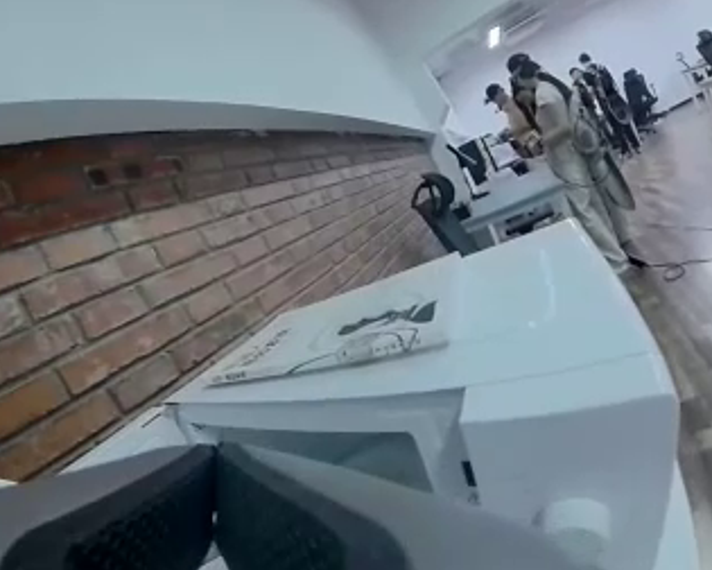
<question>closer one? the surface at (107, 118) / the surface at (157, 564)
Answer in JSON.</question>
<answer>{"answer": "surface at (157, 564)"}</answer>
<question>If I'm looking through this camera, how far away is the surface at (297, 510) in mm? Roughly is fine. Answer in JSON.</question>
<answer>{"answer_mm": 75}</answer>
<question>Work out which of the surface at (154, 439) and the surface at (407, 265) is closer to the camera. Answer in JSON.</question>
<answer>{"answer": "surface at (154, 439)"}</answer>
